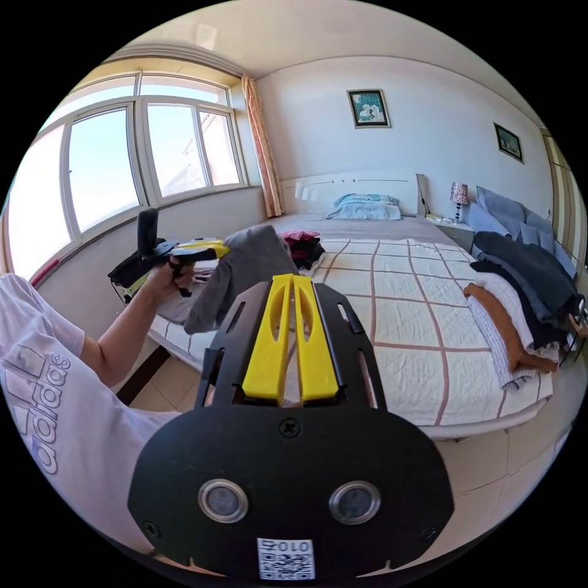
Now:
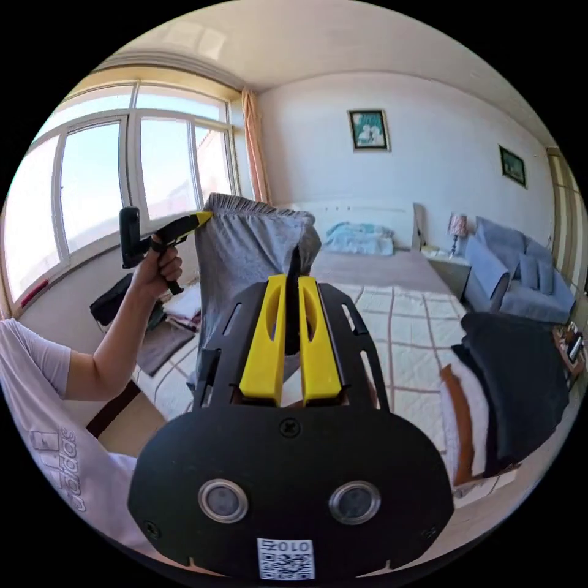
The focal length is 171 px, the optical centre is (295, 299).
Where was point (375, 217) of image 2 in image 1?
[380, 188]
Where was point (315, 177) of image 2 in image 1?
[320, 153]
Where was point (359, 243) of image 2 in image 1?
[368, 210]
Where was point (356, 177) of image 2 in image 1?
[360, 151]
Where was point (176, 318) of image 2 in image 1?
[201, 276]
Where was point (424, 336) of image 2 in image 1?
[442, 271]
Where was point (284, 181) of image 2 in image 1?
[289, 158]
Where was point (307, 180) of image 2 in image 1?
[311, 156]
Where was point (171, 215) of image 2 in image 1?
[182, 193]
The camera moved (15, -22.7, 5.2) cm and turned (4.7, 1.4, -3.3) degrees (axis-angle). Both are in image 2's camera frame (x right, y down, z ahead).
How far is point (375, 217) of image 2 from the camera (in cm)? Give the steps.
In image 1: (380, 188)
Lens distortion: too large to triangulate
Depth by eye ≈ 215.4 cm
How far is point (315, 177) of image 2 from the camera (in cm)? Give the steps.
In image 1: (320, 153)
Lens distortion: too large to triangulate
Depth by eye ≈ 225.5 cm
